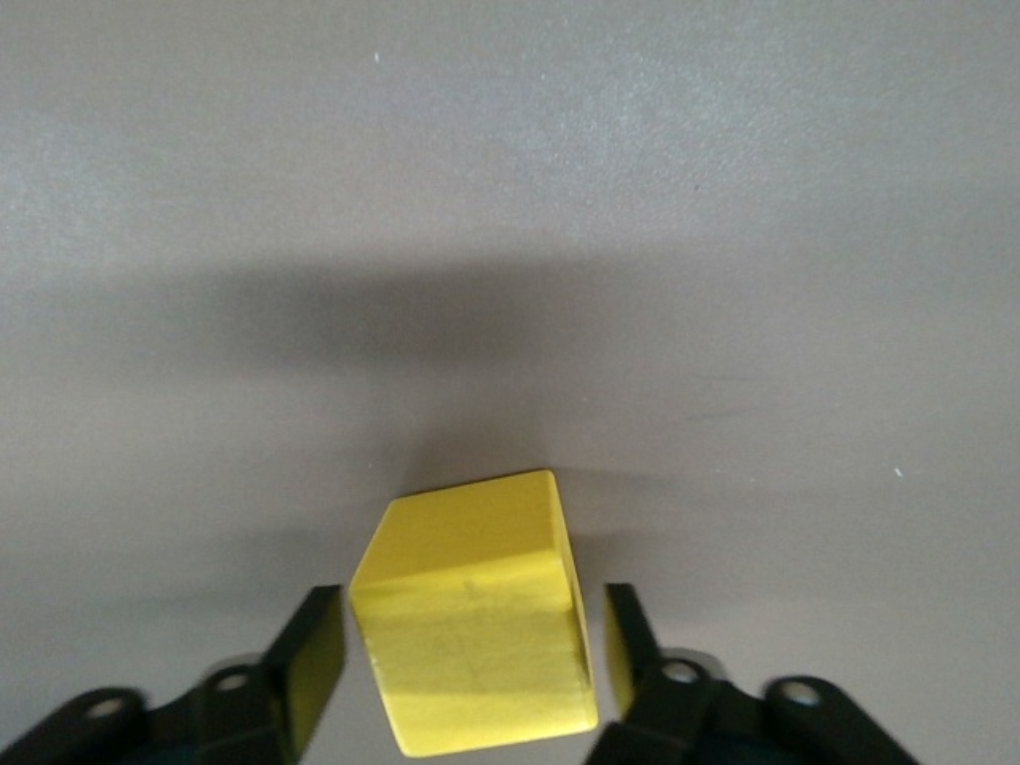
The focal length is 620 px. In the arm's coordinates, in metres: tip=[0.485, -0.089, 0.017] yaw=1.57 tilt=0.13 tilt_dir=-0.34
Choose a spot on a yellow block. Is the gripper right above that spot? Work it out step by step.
Yellow block: pixel (466, 593)
Spot straight below the gripper: (473, 609)
Error right in the image: about 0.002 m
Error up in the image: about 0.023 m
Image right, in the arm's axes = (cos(yaw), sin(yaw)) = (cos(1.57), sin(1.57)) = (0.001, 1.000)
Image up, in the arm's axes = (-sin(yaw), cos(yaw)) = (-1.000, 0.001)
Move = error right * image right + error up * image up = 0.002 * (0.001, 1.000) + 0.023 * (-1.000, 0.001) = (-0.023, 0.002) m
Target = tip + move = (0.485, -0.089) + (-0.023, 0.002) = (0.462, -0.087) m
Distance to move = sqrt((-0.023)^2 + 0.002^2) = 0.023 m
Lined up (within 0.02 m)? 0.023 >= 0.02, so no
